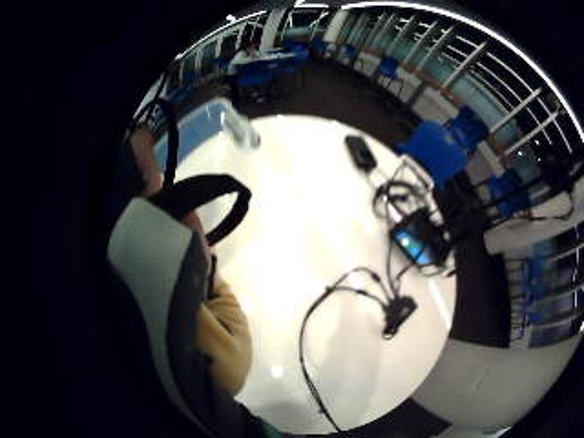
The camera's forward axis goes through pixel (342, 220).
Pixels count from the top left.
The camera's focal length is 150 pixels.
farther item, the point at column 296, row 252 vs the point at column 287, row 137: The point at column 287, row 137
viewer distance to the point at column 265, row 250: 284 mm
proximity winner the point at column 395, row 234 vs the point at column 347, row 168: The point at column 395, row 234
